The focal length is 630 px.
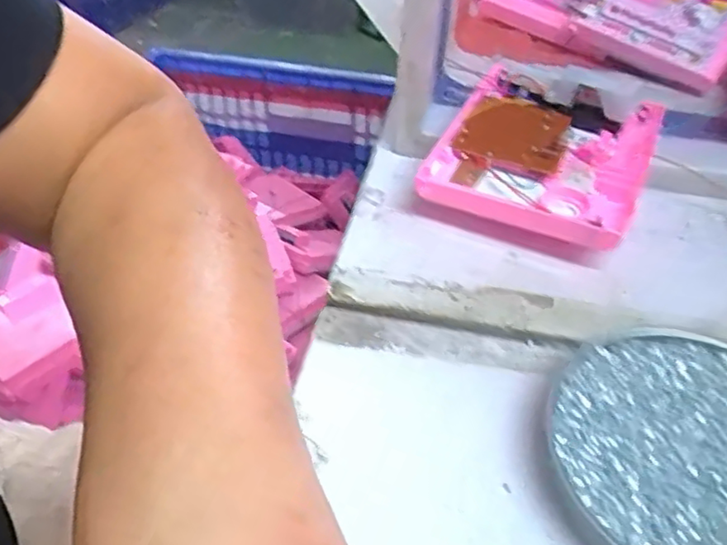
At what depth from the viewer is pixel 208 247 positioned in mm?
217

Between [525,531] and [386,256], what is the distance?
0.180m

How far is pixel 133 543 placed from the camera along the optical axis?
130mm

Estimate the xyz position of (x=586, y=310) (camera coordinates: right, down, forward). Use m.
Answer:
(0.130, 0.022, 0.367)

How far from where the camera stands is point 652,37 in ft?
1.734

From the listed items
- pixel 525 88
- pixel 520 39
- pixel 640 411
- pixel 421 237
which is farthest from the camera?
pixel 520 39

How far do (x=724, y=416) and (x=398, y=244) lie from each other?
204 mm

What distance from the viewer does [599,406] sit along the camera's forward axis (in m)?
0.307

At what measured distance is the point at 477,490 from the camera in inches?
11.79

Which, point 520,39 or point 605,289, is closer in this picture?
point 605,289

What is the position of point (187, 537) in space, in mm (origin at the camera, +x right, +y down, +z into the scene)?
(-36, 55, 130)

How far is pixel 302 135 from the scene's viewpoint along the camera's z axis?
1.212 m

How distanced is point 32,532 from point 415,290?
25.1cm

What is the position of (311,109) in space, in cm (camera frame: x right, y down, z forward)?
(-9.7, -30.0, 116.0)

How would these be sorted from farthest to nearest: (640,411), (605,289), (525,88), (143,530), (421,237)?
(525,88) > (421,237) > (605,289) > (640,411) > (143,530)

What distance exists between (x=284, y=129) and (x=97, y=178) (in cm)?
101.9

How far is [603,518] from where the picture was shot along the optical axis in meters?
0.278

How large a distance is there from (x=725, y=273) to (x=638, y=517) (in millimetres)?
191

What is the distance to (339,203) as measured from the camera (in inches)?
43.20

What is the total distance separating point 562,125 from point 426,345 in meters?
0.205

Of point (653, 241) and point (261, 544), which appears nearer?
point (261, 544)

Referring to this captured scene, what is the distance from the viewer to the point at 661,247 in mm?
410

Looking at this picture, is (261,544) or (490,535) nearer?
(261,544)
